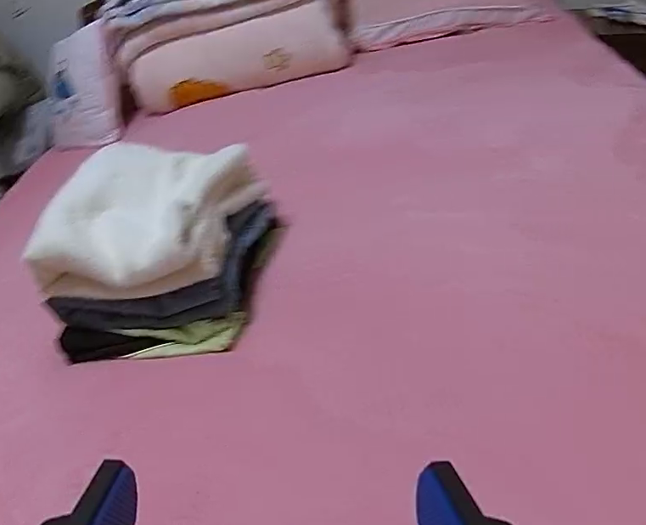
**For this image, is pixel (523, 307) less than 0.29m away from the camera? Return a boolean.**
False

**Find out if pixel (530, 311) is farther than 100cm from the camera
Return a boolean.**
False

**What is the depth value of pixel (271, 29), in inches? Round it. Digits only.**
52

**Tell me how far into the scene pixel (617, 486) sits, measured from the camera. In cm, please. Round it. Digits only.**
33

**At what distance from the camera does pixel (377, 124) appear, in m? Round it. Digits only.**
1.03

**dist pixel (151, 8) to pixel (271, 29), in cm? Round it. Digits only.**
35

